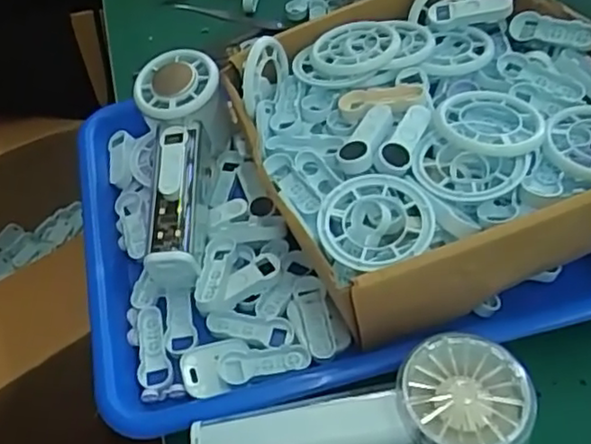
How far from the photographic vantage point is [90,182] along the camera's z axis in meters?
0.443

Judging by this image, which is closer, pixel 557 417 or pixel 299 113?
pixel 557 417

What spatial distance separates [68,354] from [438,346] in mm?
384

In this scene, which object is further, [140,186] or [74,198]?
[74,198]

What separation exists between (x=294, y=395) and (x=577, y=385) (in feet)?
0.480

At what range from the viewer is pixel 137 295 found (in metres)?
0.393

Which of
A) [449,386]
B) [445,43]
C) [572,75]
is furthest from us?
[445,43]

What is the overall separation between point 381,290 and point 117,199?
0.211 meters

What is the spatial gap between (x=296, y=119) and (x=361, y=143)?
57 mm

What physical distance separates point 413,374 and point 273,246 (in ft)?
0.422

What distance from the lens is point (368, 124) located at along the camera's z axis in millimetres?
373

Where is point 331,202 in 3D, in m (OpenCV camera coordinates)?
(0.019, -0.011, 0.348)

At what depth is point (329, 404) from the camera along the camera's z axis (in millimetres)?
317

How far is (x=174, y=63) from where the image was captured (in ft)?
1.377

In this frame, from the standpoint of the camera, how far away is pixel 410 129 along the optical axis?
0.367 m

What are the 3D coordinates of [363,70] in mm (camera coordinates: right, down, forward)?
(41, -93, 397)

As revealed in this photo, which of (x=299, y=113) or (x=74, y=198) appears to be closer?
(x=299, y=113)

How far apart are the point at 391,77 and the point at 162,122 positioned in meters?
0.148

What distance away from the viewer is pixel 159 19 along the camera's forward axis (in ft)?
1.959

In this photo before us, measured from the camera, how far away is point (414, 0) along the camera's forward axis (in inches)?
16.63

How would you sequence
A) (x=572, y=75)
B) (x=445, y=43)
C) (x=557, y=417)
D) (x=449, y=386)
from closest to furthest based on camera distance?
(x=449, y=386)
(x=557, y=417)
(x=572, y=75)
(x=445, y=43)

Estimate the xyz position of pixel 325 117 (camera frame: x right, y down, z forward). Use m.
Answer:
(0.018, -0.065, 0.398)

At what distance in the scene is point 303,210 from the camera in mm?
353
